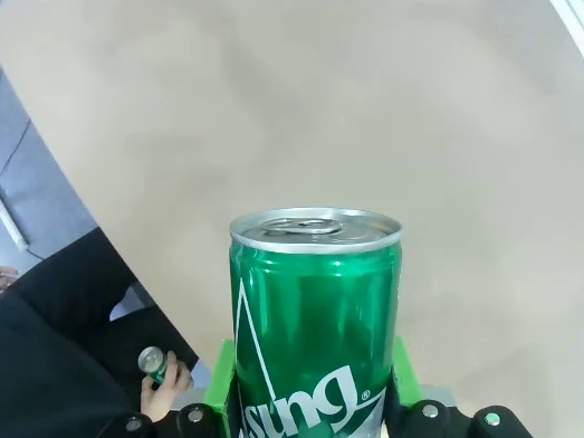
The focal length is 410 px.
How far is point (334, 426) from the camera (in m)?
0.111
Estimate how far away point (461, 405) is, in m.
0.475
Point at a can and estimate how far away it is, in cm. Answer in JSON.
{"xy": [314, 269], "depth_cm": 10.0}
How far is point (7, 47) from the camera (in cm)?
44.0
